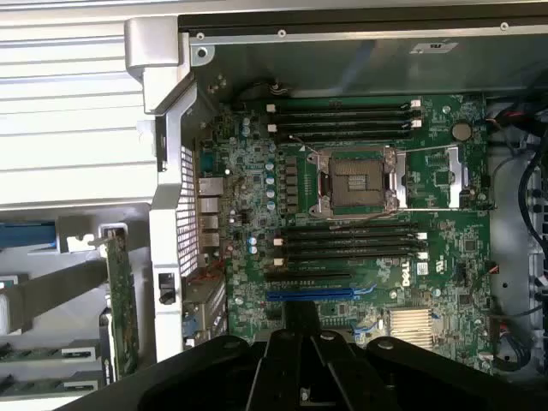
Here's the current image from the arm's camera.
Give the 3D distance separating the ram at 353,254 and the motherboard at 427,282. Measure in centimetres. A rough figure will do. approx. 9 cm
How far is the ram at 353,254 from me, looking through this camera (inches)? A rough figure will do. approx. 14 in
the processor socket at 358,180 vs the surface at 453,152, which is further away the processor socket at 358,180
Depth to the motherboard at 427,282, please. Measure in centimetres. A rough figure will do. approx. 36 cm
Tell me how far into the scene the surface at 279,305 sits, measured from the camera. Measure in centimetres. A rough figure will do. approx. 36 cm
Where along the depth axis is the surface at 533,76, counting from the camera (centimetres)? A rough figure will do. approx. 31 cm
